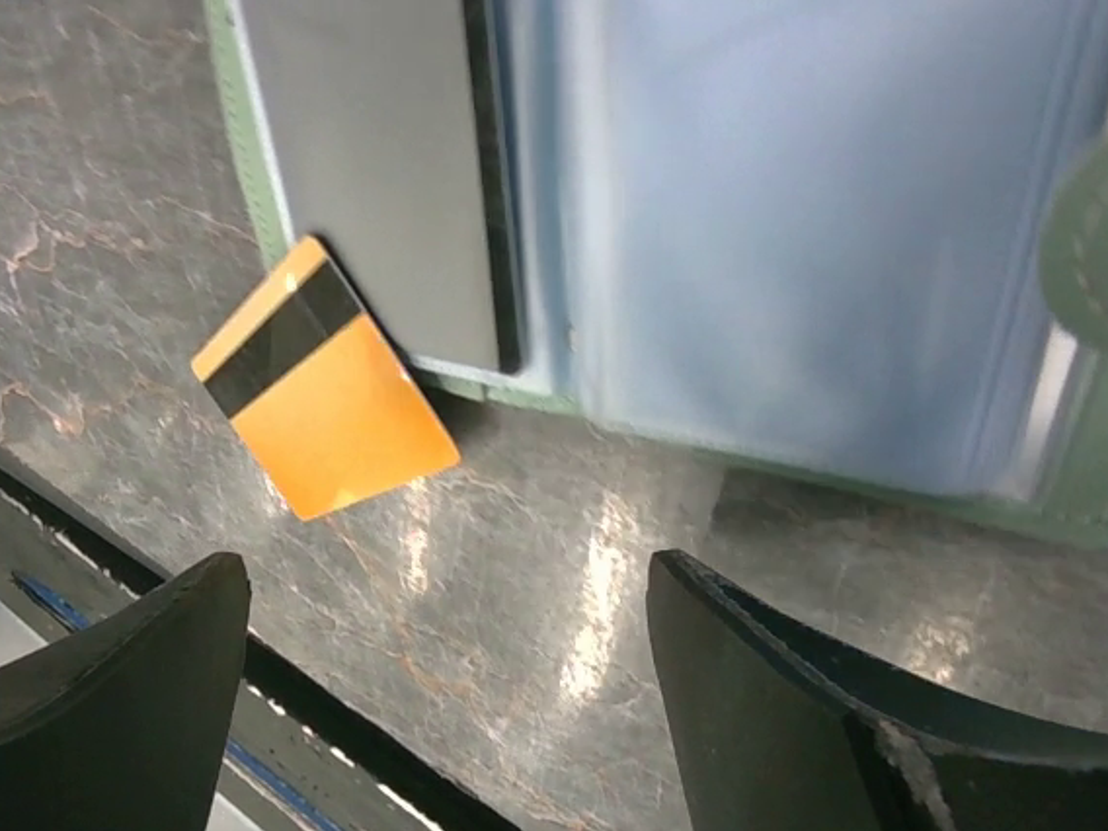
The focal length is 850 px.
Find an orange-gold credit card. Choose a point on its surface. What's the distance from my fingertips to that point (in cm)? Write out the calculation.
Where the fingertips would meet: pixel (447, 568), depth ≈ 14.9 cm
Orange-gold credit card: pixel (301, 371), depth ≈ 19.4 cm
Forward = object depth - fingertip depth = 19.4 - 14.9 = 4.5 cm
Right of the fingertips ≈ -3.4 cm
Down from the fingertips ≈ -4.0 cm
Distance = √(forward² + right² + down²) = √(4.5² + (-3.4)² + (-4.0)²) = 6.9 cm
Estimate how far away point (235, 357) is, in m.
0.212
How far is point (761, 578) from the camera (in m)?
0.151
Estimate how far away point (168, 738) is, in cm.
10.7
